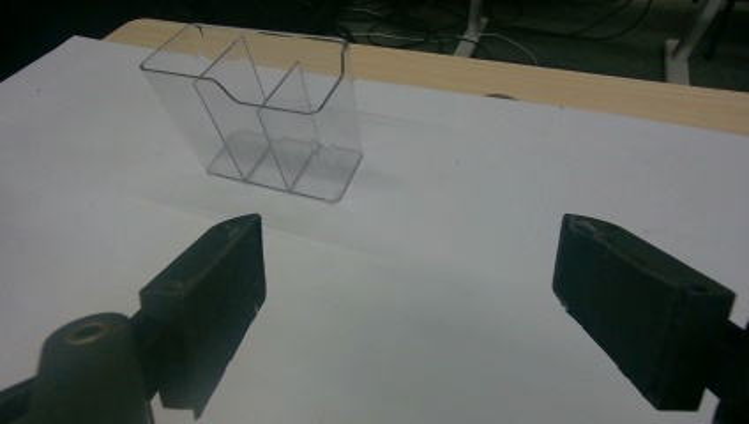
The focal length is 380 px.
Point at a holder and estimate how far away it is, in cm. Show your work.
Pixel: (253, 87)
Opposite edges: (163, 102), (358, 122)
Apparent span = sqrt((358 - 163)^2 + (122 - 102)^2) = 196 px
True span: about 13.7 cm
Distance = focal length * true span / apparent span = 380 * 13.7 / 196 = 26.6 cm
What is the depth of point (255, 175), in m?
0.304
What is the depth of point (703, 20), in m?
1.206
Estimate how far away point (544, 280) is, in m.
0.248
